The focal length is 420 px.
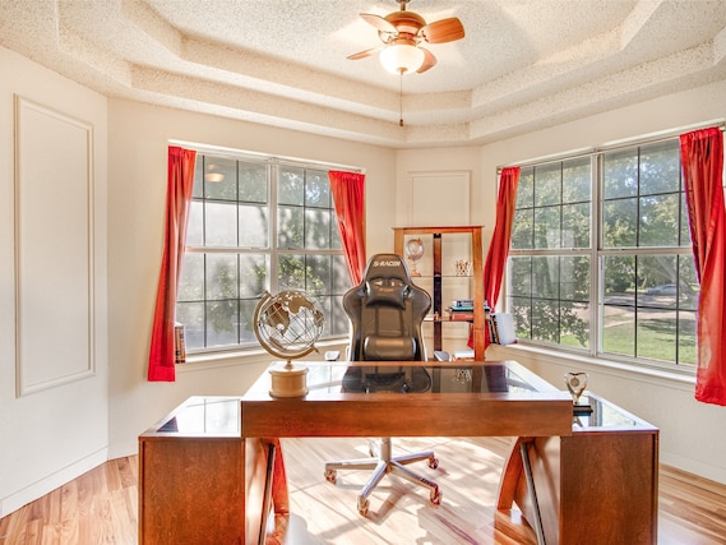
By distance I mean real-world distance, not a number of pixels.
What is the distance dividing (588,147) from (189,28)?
3.08 metres

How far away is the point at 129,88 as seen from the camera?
295cm

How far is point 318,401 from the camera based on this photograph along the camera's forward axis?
1679mm

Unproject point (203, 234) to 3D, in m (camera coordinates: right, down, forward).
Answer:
(-1.34, -0.32, 3.59)

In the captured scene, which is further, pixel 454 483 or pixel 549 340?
pixel 549 340

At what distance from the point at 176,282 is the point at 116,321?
19.1 inches

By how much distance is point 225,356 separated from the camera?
3608mm

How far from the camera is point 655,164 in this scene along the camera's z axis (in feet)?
10.2

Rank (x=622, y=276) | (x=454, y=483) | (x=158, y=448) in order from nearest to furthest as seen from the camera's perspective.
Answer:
(x=158, y=448)
(x=454, y=483)
(x=622, y=276)

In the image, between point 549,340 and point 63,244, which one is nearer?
point 63,244

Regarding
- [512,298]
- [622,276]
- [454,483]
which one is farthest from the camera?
[512,298]

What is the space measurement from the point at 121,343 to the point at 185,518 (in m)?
1.85

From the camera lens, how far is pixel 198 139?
3444 mm

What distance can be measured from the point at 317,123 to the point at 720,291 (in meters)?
3.19

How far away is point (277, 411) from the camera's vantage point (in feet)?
5.43

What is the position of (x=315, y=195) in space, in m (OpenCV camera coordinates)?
(-0.46, -0.74, 4.13)

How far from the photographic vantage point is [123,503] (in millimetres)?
2496

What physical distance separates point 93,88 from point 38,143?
59cm

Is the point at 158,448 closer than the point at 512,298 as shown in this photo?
Yes

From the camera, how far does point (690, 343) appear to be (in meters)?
2.94

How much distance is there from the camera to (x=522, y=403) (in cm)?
165

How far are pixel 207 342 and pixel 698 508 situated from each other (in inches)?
140

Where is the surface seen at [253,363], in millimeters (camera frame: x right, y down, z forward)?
(-963, 797, 3752)
